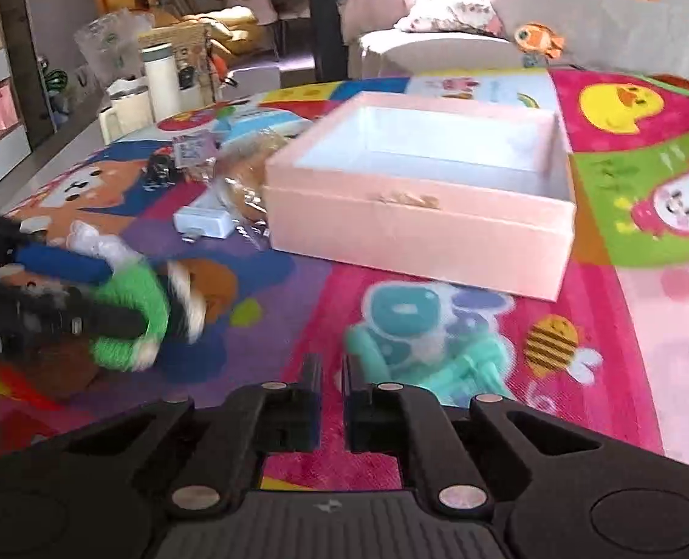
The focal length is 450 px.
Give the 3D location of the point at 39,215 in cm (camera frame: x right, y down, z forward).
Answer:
(-32.2, -6.4, 39.8)

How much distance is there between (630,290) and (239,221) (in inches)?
11.44

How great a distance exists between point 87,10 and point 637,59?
13.695 feet

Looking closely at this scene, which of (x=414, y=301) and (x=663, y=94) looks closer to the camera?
(x=414, y=301)

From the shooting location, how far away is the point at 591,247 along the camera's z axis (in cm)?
31.1

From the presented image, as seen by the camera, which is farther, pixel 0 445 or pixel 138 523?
pixel 0 445

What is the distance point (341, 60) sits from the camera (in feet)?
7.46

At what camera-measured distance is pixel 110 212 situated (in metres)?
0.40

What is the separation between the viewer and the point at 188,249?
33.7 cm

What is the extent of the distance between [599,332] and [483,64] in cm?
125.7

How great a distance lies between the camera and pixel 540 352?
0.23 metres

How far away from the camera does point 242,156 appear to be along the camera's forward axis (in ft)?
1.13

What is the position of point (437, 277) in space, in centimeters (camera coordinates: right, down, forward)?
(5.9, -0.1, 28.4)

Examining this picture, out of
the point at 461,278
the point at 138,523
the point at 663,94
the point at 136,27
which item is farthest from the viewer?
the point at 136,27

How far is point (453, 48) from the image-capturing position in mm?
1415

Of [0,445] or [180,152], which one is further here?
[180,152]

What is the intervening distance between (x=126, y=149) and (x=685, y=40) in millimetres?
1269

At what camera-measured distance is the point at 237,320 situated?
0.27 m

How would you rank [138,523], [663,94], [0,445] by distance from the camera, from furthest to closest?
[663,94] > [0,445] > [138,523]

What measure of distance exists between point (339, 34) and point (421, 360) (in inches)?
94.88

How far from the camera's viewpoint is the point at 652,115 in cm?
42.5

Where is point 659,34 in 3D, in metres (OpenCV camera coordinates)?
(0.867, -0.649, 0.872)

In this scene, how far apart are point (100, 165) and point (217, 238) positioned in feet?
0.92
